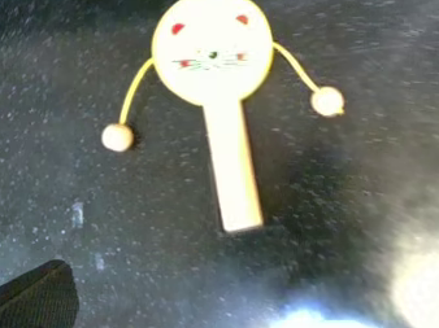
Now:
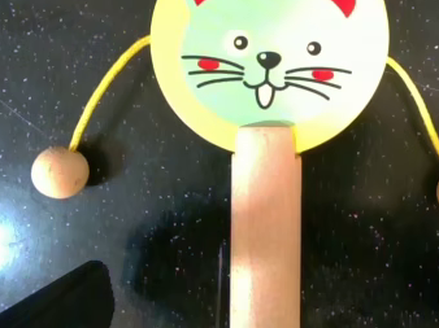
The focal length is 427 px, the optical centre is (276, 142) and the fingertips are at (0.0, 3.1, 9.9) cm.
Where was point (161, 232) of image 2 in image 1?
[175, 162]
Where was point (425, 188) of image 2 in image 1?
[308, 104]
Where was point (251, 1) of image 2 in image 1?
[200, 30]
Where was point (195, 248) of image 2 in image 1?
[196, 166]
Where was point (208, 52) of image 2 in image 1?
[184, 57]
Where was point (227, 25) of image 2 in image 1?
[190, 43]
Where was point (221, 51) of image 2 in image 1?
[190, 55]
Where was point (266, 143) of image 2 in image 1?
[220, 96]
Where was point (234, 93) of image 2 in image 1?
[200, 74]
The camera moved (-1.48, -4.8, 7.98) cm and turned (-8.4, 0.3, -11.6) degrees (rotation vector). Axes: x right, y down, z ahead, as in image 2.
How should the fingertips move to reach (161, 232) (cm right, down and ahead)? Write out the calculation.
Match in image 1: (175, 162)
Lens distortion: small
Without the rotation = (175, 162) rotated by (8.4, -0.3, 11.6) degrees = (176, 78)
Parallax in y = 78 - 232 = -154 px
Pixels from centre = 78 - 142 = -64 px
Depth = (focal length × move down - pixels from centre × move ahead) / parallax = (427 × (-4.8) - (-64) × 7.98) / (-154) = (-2049.6 - (-510.72)) / (-154) = -1538.88 / (-154) = 10.0 cm
Right of the camera = (x - centre x) × depth / focal length = (161 - 276) × 10.0 / 427 = -2.7 cm
Down from the camera = (y - centre y) × depth / focal length = (232 - 142) × 10.0 / 427 = 2.1 cm
From the fingertips = (right, down, depth) - fingertips = (-2.7, 2.1, 10.0) - (0.0, 3.1, 9.9) = (-2.7, -1.0, 0.1) cm
Between the fingers? maybe
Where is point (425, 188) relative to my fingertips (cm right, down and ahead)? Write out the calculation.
Match in image 1: (308, 104)
Lens distortion: small
Without the rotation = (308, 104) rotated by (8.4, -0.3, 11.6) degrees = (320, 47)
Parallax in y = 47 - 188 = -141 px
Pixels from centre = 47 - 142 = -95 px
Depth = (focal length × move down - pixels from centre × move ahead) / parallax = (427 × (-4.8) - (-95) × 7.98) / (-141) = (-2049.6 - (-758.1)) / (-141) = -1291.5 / (-141) = 9.2 cm
Right of the camera = (x - centre x) × depth / focal length = (425 - 276) × 9.2 / 427 = 3.2 cm
Down from the camera = (y - centre y) × depth / focal length = (188 - 142) × 9.2 / 427 = 1.0 cm
From the fingertips = (right, down, depth) - fingertips = (3.2, 1.0, 9.2) - (0.0, 3.1, 9.9) = (3.2, -2.1, -0.7) cm
Between the fingers? no
